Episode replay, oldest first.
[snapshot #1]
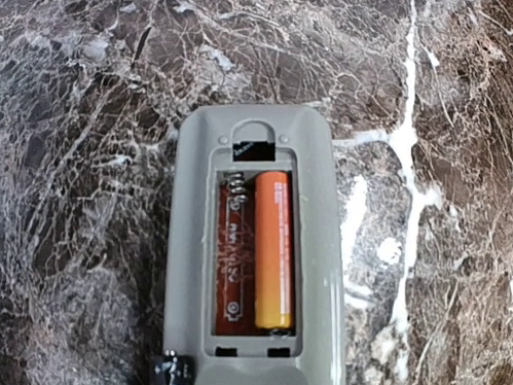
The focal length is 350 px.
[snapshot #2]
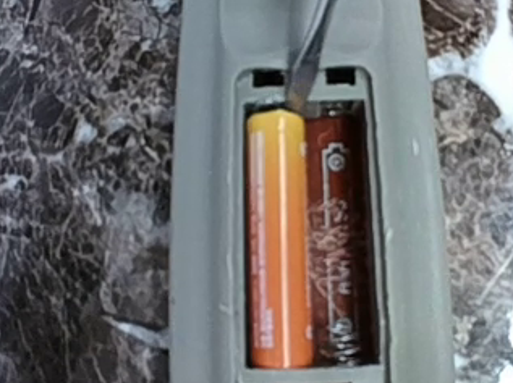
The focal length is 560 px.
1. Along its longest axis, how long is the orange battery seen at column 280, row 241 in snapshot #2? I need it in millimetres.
about 43 mm
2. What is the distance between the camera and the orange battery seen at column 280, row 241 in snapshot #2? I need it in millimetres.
about 88 mm
